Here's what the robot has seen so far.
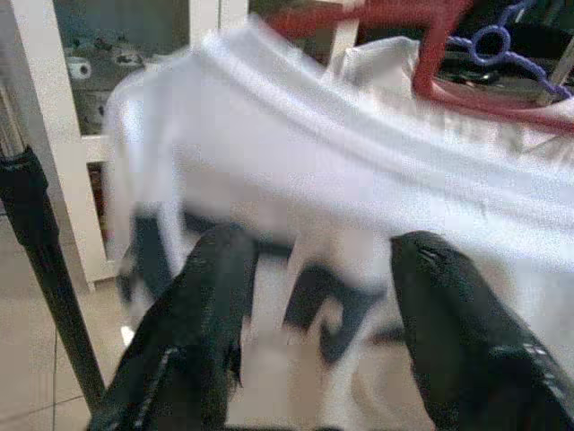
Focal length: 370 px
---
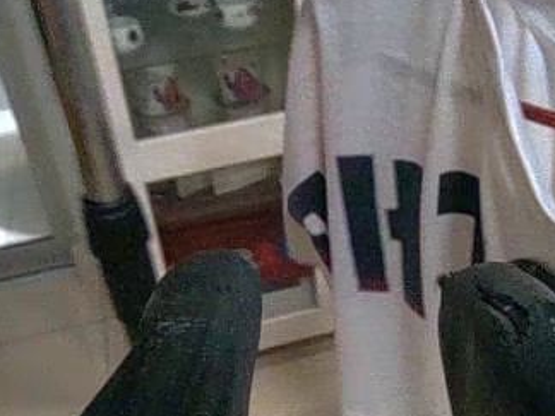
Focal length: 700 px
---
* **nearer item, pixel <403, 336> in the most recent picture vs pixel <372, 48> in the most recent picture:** pixel <372, 48> in the most recent picture
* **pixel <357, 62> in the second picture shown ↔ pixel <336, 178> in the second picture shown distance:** 7.3 centimetres
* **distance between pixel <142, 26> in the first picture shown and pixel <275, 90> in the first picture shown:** 86.7 centimetres
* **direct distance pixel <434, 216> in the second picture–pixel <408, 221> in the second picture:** 2.4 centimetres
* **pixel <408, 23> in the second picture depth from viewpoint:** 36.2 centimetres
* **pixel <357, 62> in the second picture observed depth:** 38.5 centimetres
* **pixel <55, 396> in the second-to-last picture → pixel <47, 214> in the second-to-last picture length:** 72.8 centimetres
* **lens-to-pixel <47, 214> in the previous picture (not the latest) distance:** 29.0 centimetres
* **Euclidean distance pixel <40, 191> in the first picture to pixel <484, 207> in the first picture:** 29.9 centimetres
